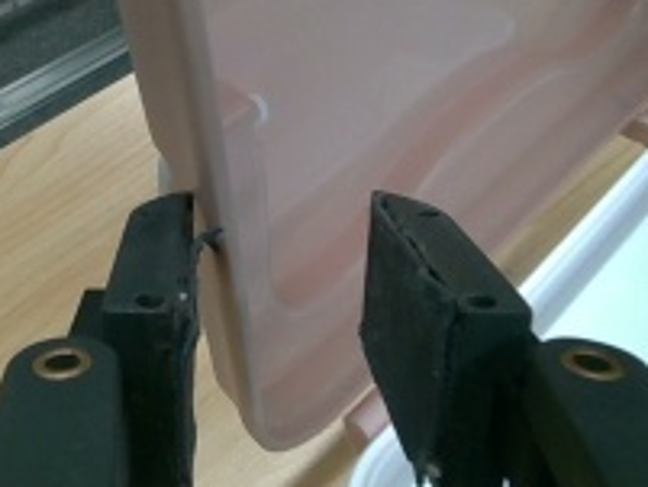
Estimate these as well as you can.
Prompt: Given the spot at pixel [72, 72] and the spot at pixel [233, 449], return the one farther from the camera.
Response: The spot at pixel [72, 72], I'd say.

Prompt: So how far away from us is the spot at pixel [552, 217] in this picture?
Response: Approximately 39.0 cm.

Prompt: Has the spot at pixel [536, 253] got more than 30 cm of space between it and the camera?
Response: Yes.

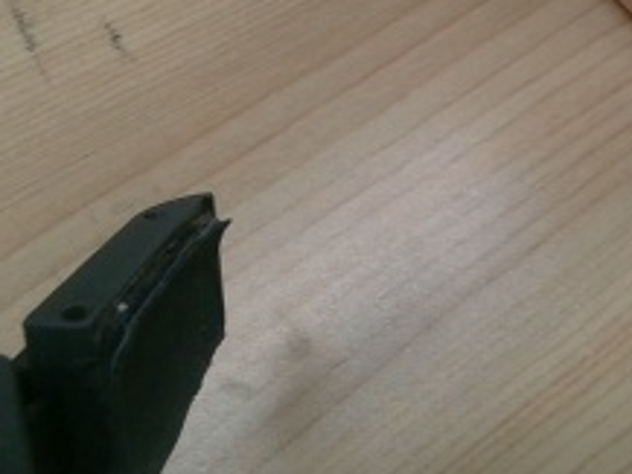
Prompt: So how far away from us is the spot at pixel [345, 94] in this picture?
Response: Approximately 16.8 cm.

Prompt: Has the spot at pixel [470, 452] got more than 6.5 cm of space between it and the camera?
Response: Yes.

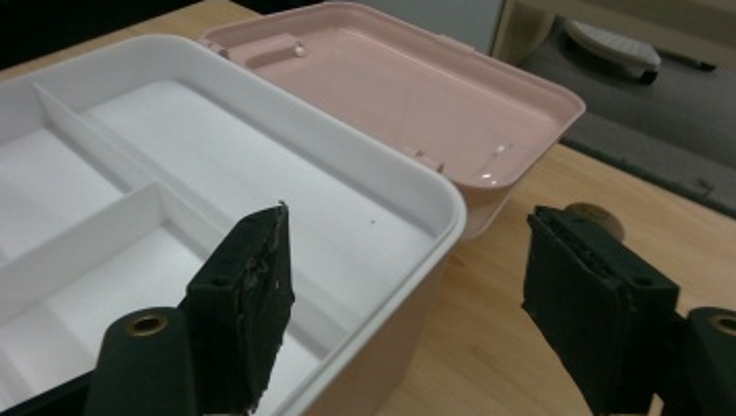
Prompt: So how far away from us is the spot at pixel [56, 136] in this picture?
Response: Approximately 22.7 cm.

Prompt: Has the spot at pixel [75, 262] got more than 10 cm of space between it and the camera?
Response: Yes.

